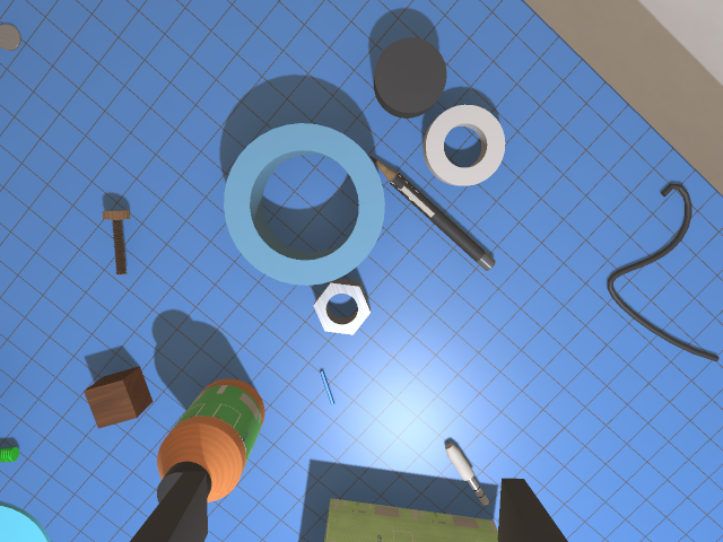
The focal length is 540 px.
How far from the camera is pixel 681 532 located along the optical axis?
46.5 centimetres

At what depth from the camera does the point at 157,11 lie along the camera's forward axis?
39.9 centimetres

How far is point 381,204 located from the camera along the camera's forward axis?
374 mm

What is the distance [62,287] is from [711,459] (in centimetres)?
55.5

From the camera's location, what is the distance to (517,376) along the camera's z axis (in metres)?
0.443

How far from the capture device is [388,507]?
459 mm

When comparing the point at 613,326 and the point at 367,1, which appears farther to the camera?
the point at 613,326

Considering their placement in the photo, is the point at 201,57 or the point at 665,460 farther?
the point at 665,460

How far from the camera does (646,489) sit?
18.06 inches

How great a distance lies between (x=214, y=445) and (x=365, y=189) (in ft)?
0.652

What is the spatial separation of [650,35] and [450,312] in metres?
0.602

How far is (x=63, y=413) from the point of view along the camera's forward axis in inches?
17.70

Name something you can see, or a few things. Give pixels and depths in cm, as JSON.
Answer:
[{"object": "pen", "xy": [436, 217], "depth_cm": 41.2}, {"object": "plug", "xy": [464, 471], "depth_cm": 44.4}, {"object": "bottle", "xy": [212, 438], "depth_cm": 35.5}, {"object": "cap", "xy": [409, 77], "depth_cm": 37.6}, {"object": "nut", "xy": [336, 321], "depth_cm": 42.2}]

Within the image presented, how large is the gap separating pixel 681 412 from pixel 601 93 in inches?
10.62

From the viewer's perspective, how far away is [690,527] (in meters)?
0.464

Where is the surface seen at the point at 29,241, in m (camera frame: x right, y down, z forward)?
(-0.263, -0.024, 0.427)

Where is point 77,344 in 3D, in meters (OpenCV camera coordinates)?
(-0.232, 0.061, 0.440)
